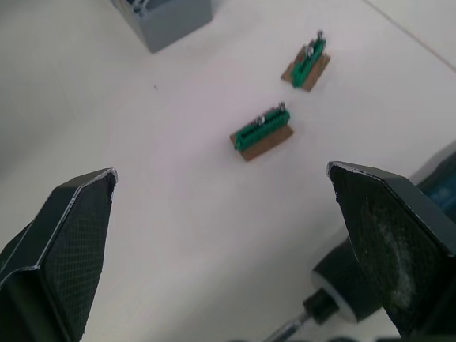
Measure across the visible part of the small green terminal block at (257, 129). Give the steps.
True span ≈ 4.7 cm
Edges: (234, 144), (287, 111)
Span in pixels = √((287 − 234)² + (144 − 111)²) = 62 px
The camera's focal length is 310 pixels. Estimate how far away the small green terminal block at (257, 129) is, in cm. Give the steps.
Distance from the camera = focal length × true span / span in pixels = 310 × 4.7 / 62 = 23.5 cm
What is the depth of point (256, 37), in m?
0.289
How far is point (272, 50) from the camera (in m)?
0.280
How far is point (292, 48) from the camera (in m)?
0.278
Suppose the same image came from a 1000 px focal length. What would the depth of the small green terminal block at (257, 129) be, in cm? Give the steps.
Distance from the camera = focal length × true span / span in pixels = 1000 × 4.7 / 62 = 75.8 cm
